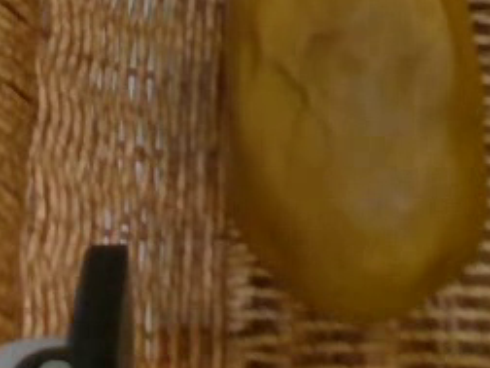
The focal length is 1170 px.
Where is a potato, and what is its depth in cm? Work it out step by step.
Position in the image: (354, 94)
Edges: (225, 114), (483, 101)
Size in pixels = √((483 - 225)² + (114 - 101)²) = 258 px
Physical size ≈ 5.3 cm
Distance = focal length × physical size / size in pixels = 1170 × 5.3 / 258 = 24.0 cm
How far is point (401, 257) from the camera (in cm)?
22.9
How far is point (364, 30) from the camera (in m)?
0.239
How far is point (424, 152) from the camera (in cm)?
23.2
